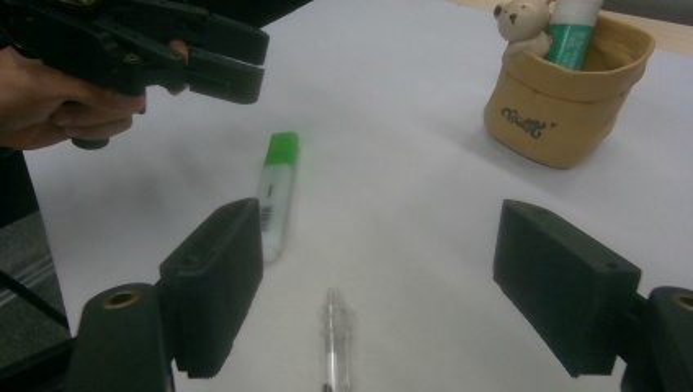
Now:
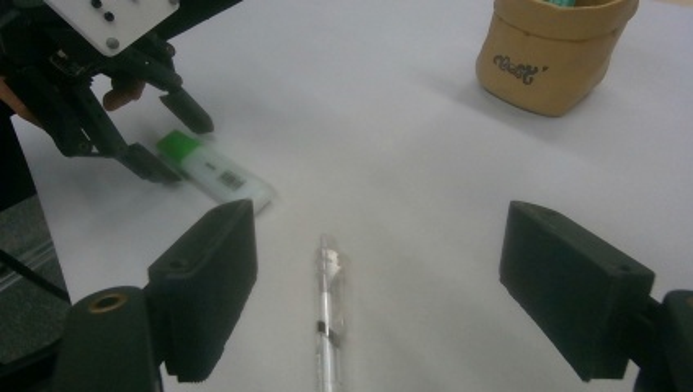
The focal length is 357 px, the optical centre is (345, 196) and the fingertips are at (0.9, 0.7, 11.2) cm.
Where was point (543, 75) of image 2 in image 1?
[551, 131]
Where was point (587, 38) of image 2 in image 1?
[595, 100]
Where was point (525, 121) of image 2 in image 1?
[532, 172]
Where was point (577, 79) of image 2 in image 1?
[584, 136]
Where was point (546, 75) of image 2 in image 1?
[554, 131]
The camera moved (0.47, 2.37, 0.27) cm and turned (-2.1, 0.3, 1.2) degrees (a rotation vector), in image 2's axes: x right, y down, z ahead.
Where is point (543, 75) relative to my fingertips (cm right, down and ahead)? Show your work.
Match in image 1: (551, 131)
Lens distortion: small
Corrected for the turn = (551, 131) rotated by (2.1, -0.3, -1.2) degrees = (549, 113)
Parallax in y = 113 - 75 = 38 px
Pixels from centre = 113 - 196 = -83 px
Depth = (focal length * move down - pixels from centre * move ahead) / parallax = (357 * 2.37 - (-83) * 0.27) / 38 = (846.09 - (-22.41)) / 38 = 868.5 / 38 = 22.9 cm
Right of the camera = (x - centre x) * depth / focal length = (543 - 345) * 22.9 / 357 = 12.7 cm
Down from the camera = (y - centre y) * depth / focal length = (75 - 196) * 22.9 / 357 = -7.8 cm
From the fingertips = (right, down, depth) - fingertips = (12.7, -7.8, 22.9) - (0.9, 0.7, 11.2) = (11.8, -8.5, 11.7) cm
Would the fingertips close on that exact spot? no
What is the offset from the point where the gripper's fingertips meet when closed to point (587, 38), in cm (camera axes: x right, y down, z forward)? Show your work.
Match in image 1: (595, 100)
Lens distortion: small
Corrected for the turn = (595, 100) rotated by (2.1, -0.3, -1.2) degrees = (593, 81)
Parallax in y = 81 - 38 = 43 px
Pixels from centre = 81 - 196 = -115 px
Depth = (focal length * move down - pixels from centre * move ahead) / parallax = (357 * 2.37 - (-115) * 0.27) / 43 = (846.09 - (-31.05)) / 43 = 877.14 / 43 = 20.4 cm
Right of the camera ≈ 14.0 cm
Down from the camera ≈ -9.1 cm
From the fingertips = (right, down, depth) - fingertips = (14.0, -9.1, 20.4) - (0.9, 0.7, 11.2) = (13.1, -9.8, 9.2) cm
Would the fingertips close on that exact spot? no
